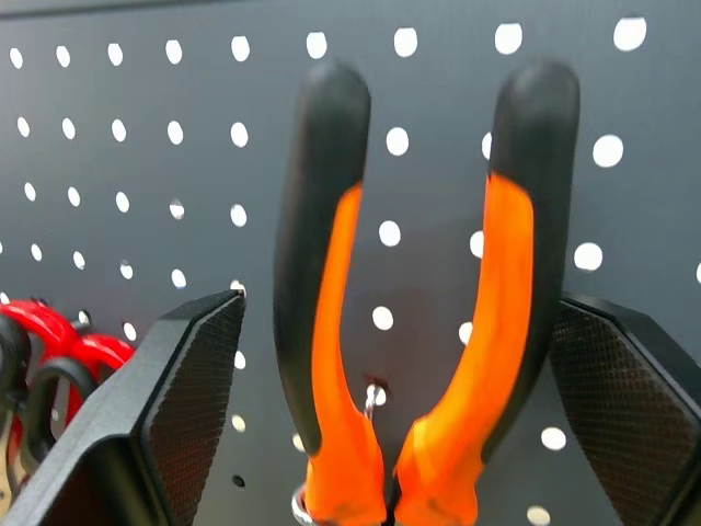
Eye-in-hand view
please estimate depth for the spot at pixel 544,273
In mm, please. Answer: 67 mm
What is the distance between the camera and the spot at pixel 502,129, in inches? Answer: 2.6 in
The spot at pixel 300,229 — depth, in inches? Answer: 2.6 in
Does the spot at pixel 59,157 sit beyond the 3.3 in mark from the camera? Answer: yes
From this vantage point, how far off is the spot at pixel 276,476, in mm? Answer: 147 mm
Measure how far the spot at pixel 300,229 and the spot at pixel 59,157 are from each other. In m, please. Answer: 0.136 m
